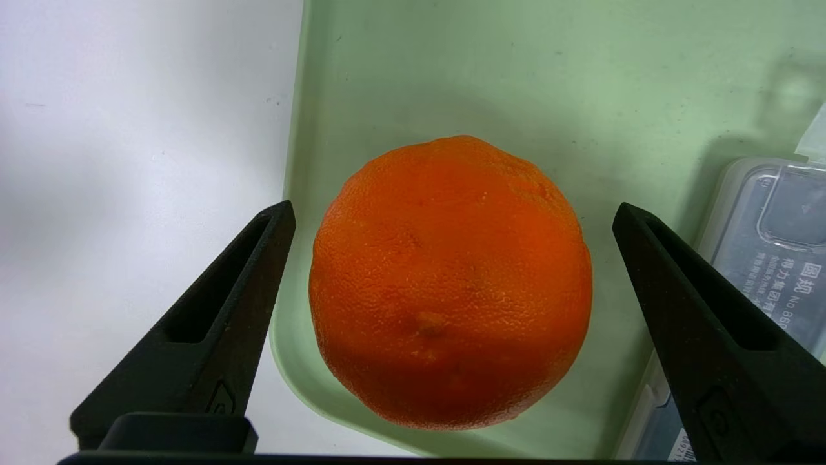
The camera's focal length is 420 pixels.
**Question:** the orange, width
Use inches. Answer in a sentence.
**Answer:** I'd say 2.4 inches.

